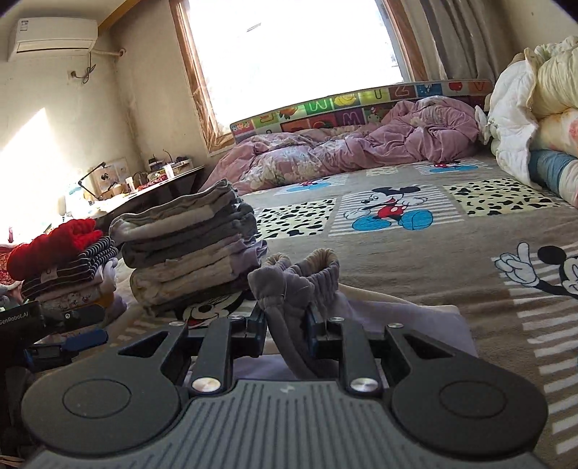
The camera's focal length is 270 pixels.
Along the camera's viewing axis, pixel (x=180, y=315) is 0.429 m out.
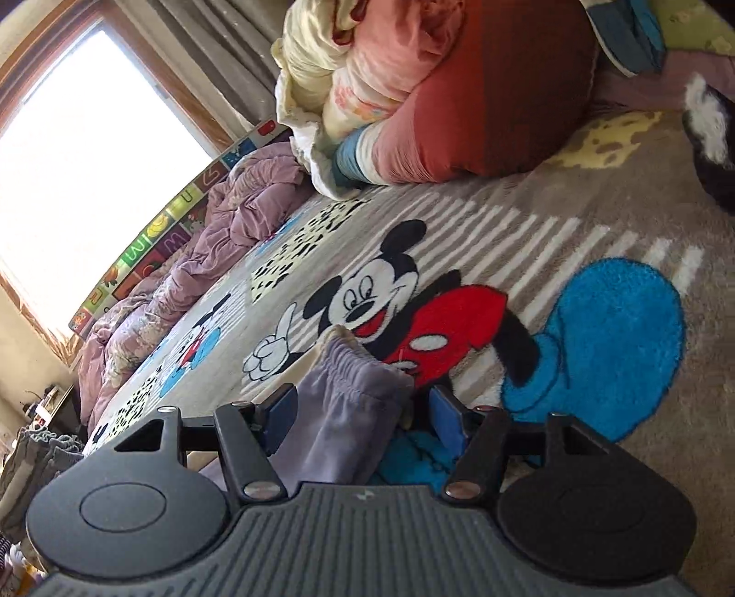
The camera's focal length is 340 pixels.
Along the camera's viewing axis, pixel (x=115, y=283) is 1.376 m out.
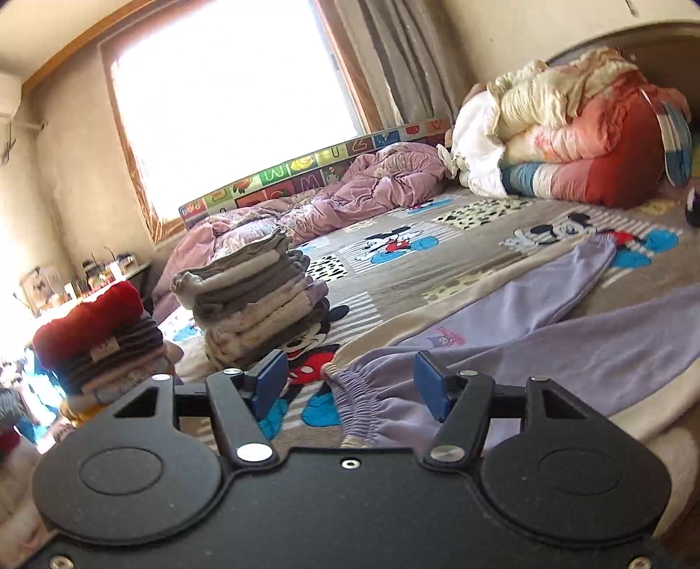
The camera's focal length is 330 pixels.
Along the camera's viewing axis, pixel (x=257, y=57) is 1.623 m out.
